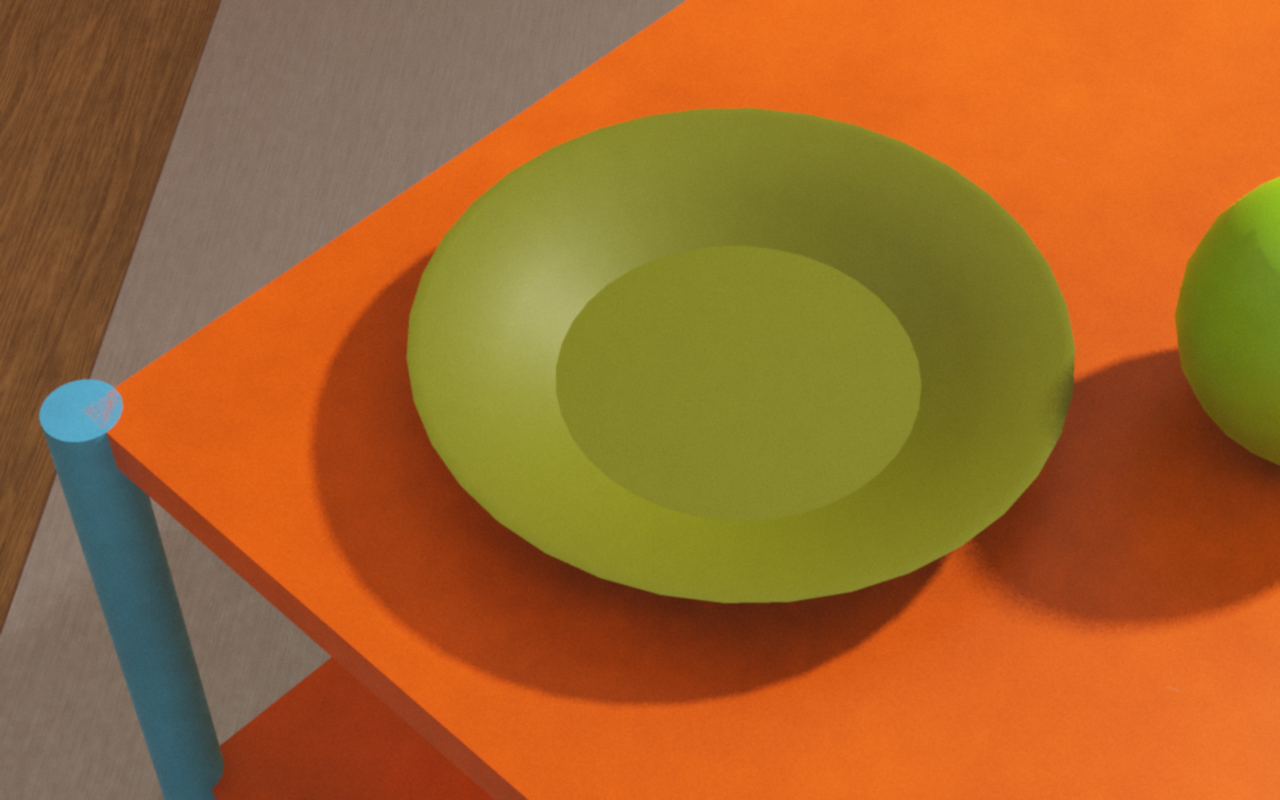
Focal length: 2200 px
Q1. What is the depth value of the point at [750, 518] (mm)? Format: JSON
A1. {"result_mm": 502}

Q2. How far does the camera sit from the plate at [741, 355] (mm)? Format: JSON
A2. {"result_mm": 534}

Q3. need distance the plate at [741, 355] to the point at [750, 518]
Measure in mm. Format: JSON
A3. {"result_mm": 50}

Q4. Find the distance between the point at [830, 771] and the camera. Measure in mm. Format: JSON
A4. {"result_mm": 463}

Q5. How much distance separates the camera from the point at [168, 643] (mm)? Format: JSON
A5. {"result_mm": 592}

Q6. Where along the depth axis is the point at [440, 782], counting from the camera (mm)? Format: JSON
A6. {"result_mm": 651}

Q7. Please report the distance between the lens and the point at [190, 715]. Measure in mm. Format: JSON
A7. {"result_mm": 619}

Q8. How far into the scene is the point at [1070, 179], counting from the camera (mm)? Format: JSON
A8. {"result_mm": 580}

